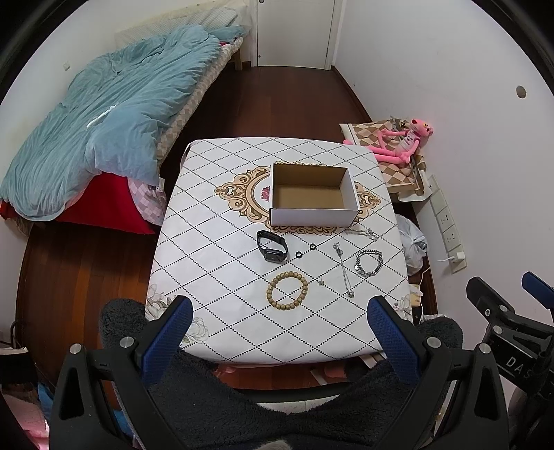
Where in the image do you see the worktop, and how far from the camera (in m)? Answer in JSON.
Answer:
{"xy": [214, 311], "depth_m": 0.372}

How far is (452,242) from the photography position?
2.148 feet

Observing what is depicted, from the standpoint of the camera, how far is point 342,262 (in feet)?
1.398

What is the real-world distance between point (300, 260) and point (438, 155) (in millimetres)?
823

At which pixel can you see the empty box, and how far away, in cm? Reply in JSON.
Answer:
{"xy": [313, 195], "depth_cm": 49.6}

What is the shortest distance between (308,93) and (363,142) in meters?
1.055

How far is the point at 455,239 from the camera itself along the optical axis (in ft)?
2.069

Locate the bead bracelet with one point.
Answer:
(287, 290)

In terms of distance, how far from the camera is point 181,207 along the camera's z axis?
1.546 feet

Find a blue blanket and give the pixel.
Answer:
[104,117]

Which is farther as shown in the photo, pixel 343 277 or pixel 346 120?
pixel 346 120

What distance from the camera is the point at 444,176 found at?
0.683 m

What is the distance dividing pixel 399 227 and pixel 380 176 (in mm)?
393

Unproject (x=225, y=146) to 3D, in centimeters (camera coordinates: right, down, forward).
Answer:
(-15.5, -25.9, 57.1)

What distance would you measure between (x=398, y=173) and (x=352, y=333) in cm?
80.3

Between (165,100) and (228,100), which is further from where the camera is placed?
(228,100)

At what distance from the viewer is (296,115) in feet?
4.562

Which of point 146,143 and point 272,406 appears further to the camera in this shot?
point 146,143

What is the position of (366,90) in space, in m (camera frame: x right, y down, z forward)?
(0.687, -1.130, 1.280)

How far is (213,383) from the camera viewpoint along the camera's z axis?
29.0 cm

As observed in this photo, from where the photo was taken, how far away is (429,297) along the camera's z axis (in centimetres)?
76.2
